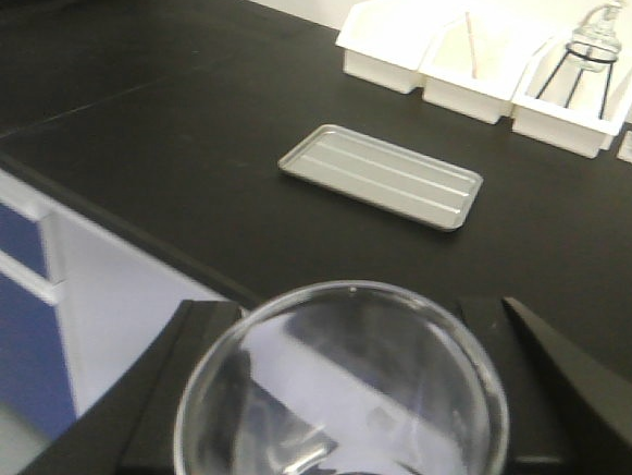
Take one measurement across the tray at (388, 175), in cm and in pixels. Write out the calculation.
True size ≈ 23.8 cm
Edges: (299, 143), (470, 205)
Size in pixels = sqrt((470 - 299)^2 + (205 - 143)^2) = 182 px
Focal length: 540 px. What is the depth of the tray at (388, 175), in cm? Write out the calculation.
Depth = focal length * true size / size in pixels = 540 * 23.8 / 182 = 70.6 cm
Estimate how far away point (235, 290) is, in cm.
49.6
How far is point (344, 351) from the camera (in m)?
0.11
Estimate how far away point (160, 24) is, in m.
1.06
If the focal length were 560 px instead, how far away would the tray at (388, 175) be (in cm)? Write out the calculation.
Depth = focal length * true size / size in pixels = 560 * 23.8 / 182 = 73.2 cm
